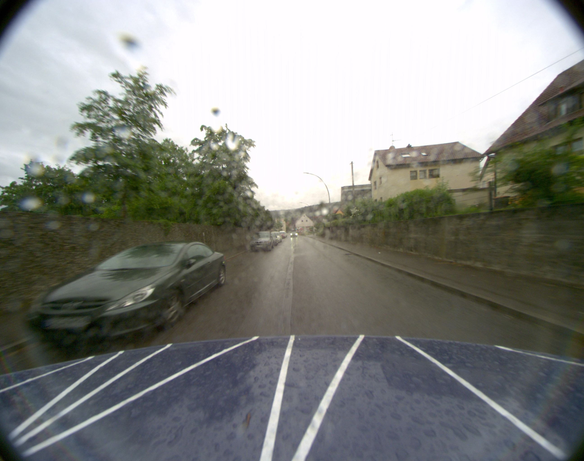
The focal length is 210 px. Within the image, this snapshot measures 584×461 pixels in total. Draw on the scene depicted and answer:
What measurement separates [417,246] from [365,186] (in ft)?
125

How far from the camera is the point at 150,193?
8.40 meters

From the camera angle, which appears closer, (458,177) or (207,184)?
(207,184)

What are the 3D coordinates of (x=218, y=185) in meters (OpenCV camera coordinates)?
(-5.71, -3.62, 15.60)

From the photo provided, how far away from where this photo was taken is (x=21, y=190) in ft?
91.5

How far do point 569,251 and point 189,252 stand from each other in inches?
322

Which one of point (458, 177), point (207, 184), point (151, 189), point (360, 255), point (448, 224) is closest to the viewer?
point (448, 224)

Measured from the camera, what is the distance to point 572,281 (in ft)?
13.9

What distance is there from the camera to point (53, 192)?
29429mm

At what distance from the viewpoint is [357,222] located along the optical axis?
19618 mm

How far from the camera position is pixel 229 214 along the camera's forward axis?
17.2 metres

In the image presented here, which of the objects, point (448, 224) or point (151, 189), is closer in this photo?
point (448, 224)

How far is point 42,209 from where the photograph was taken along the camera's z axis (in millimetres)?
28269

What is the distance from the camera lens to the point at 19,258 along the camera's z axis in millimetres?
4667

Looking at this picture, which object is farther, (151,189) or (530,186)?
(151,189)

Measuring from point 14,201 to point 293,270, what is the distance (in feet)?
134

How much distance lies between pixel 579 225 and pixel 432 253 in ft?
14.8

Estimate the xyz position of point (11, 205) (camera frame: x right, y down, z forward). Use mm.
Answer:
(-36249, -3493, 26380)

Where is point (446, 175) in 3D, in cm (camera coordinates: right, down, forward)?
(1843, -682, 2467)

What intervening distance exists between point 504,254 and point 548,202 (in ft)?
5.27

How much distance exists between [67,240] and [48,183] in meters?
41.9

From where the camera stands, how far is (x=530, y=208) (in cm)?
545

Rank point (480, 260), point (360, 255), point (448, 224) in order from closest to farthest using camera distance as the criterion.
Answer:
point (480, 260) < point (448, 224) < point (360, 255)
